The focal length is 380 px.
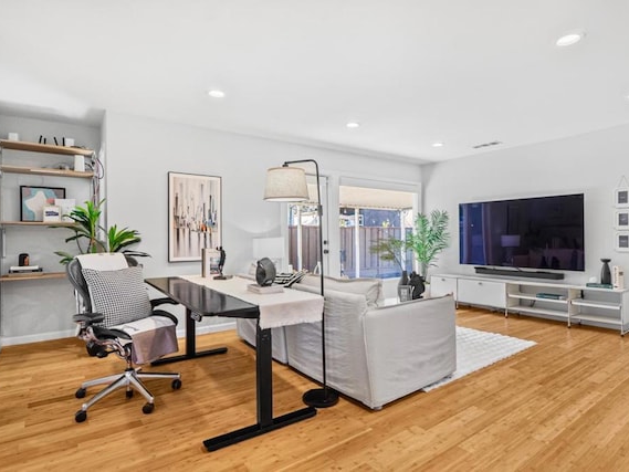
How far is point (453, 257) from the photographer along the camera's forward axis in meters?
6.45

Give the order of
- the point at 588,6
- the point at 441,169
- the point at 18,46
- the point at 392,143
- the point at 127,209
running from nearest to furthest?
the point at 588,6
the point at 18,46
the point at 127,209
the point at 392,143
the point at 441,169

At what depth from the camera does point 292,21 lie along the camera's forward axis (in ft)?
7.73

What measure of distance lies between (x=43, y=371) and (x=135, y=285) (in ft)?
4.06

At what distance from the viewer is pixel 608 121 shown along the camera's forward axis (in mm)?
4337

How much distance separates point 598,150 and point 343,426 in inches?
187

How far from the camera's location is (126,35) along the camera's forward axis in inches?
99.8

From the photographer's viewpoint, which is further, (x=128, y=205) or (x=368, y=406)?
(x=128, y=205)

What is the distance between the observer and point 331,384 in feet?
9.05

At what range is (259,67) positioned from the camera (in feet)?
9.91

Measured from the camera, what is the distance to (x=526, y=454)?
1.97m

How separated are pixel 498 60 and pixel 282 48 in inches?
63.4

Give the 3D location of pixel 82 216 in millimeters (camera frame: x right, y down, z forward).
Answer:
(-2335, -201, 3912)

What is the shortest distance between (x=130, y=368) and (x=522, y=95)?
4.04 metres

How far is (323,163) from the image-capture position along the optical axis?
5647mm

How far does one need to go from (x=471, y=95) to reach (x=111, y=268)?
3456mm

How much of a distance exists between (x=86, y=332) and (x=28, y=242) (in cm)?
248

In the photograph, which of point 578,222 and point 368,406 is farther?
point 578,222

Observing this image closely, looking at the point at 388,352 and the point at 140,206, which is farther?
the point at 140,206

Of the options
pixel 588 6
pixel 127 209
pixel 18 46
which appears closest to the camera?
pixel 588 6

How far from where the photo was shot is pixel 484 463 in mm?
1907

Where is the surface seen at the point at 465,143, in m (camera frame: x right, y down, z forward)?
(2.15, -1.31, 5.35)

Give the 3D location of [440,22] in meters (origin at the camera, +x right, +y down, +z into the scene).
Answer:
(0.78, -1.32, 2.34)
